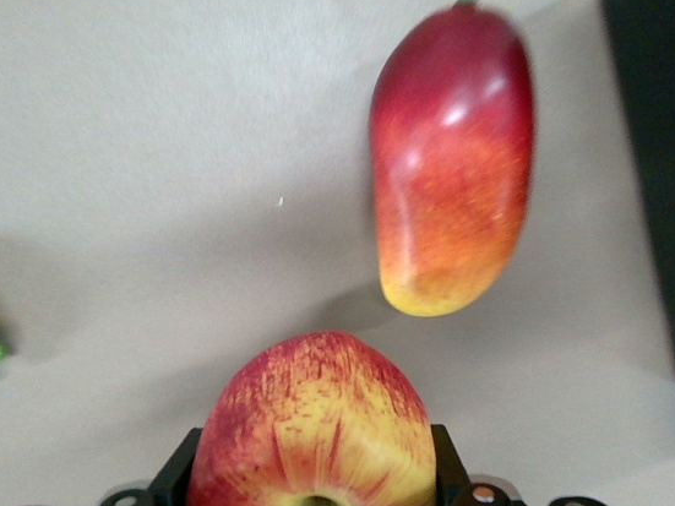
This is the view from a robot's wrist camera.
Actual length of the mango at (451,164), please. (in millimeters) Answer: Around 113mm long.
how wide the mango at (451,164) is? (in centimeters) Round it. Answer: It's about 6cm across.
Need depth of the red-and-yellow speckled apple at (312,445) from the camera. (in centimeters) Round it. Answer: The red-and-yellow speckled apple at (312,445) sits about 11cm away.
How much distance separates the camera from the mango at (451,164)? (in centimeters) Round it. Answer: The camera is 16cm from the mango at (451,164).
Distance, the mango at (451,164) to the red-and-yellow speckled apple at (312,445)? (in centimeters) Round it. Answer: I'd say 10cm.
